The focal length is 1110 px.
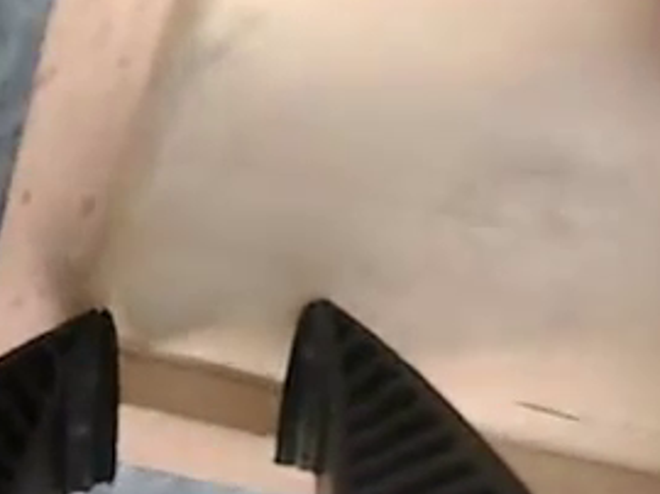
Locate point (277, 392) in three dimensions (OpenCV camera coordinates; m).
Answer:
(-0.007, 0.018, 0.141)

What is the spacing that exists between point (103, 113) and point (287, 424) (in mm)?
38

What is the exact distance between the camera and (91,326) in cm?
12.1

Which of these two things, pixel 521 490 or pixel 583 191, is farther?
pixel 583 191

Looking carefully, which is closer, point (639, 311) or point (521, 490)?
point (521, 490)

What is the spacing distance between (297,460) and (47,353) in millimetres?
29

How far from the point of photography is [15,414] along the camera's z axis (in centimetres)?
10.6

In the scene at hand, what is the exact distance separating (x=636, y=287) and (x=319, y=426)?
4.4cm

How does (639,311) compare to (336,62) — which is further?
(639,311)

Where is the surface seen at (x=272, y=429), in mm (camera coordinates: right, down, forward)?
(-7, 22, 137)

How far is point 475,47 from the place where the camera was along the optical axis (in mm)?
118

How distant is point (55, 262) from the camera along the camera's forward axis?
0.122 meters

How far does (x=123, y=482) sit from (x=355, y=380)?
0.042 meters

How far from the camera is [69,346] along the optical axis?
11.6cm

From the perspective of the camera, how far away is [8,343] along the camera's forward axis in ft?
0.422

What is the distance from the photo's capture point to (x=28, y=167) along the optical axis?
114mm

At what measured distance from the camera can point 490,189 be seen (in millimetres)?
128

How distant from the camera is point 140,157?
12.0cm

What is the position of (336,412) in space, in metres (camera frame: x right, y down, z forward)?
(0.000, 0.016, 0.109)

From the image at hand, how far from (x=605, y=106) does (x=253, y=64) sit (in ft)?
0.121

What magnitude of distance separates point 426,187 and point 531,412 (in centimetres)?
3.7
